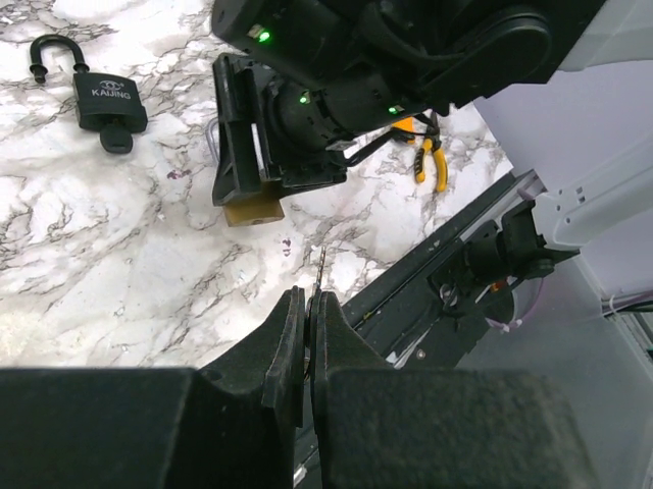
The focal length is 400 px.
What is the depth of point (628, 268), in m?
0.721
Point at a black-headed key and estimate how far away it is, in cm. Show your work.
Pixel: (117, 138)
Endpoints: (116, 123), (116, 153)
Apparent size = 153 − 123 = 30 px
Real size ≈ 2.8 cm
Depth = focal length × real size / apparent size = 400 × 2.8 / 30 = 37.3 cm
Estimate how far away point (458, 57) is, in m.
0.178
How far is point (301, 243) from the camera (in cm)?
45.0
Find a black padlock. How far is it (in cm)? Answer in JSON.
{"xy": [102, 98], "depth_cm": 35.6}
